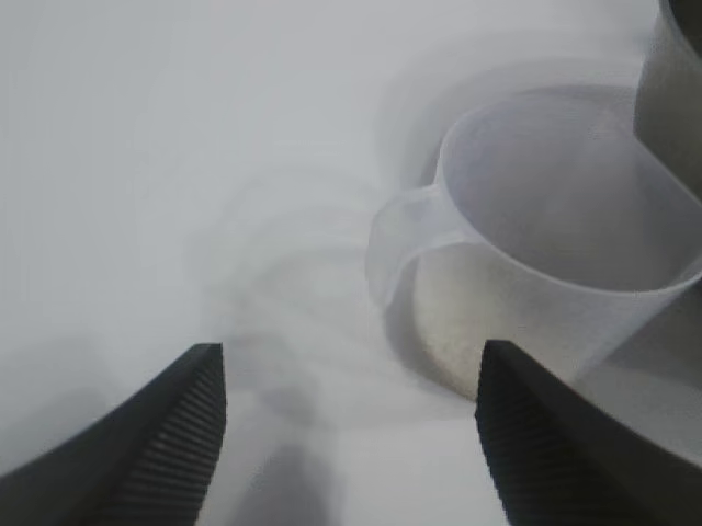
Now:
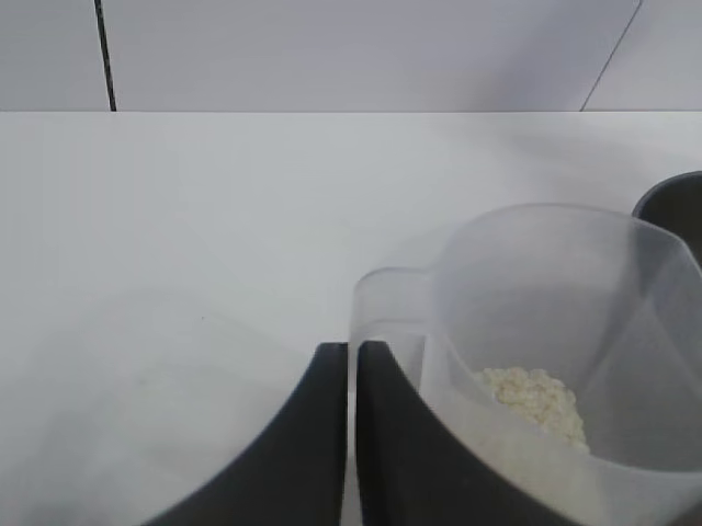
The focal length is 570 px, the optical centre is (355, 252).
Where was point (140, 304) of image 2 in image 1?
[161, 84]
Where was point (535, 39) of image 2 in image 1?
out of view
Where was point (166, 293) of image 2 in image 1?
[185, 75]
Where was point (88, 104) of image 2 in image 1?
out of view
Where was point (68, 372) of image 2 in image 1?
[98, 138]
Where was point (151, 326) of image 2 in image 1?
[173, 102]
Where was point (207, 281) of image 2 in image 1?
[225, 65]
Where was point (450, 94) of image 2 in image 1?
out of view
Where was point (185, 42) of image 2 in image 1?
out of view
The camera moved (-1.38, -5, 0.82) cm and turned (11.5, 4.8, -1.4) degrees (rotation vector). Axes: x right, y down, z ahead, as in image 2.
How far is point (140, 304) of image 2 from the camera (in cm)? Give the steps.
In image 1: (161, 84)
Lens distortion: small
With the camera's turn undone = (161, 84) rotated by (-11.5, -4.8, 1.4) degrees = (118, 194)
Shift in y = 194 - 304 = -110 px
Pixels from centre = 194 - 252 = -58 px
Depth = (focal length * move down - pixels from centre * move ahead) / shift = (570 * (-5) - (-58) * 0.82) / (-110) = (-2850 - (-47.56)) / (-110) = -2802.44 / (-110) = 25.5 cm
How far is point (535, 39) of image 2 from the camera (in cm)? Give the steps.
In image 1: out of view, so can't triangulate
Depth ~ 43.8 cm
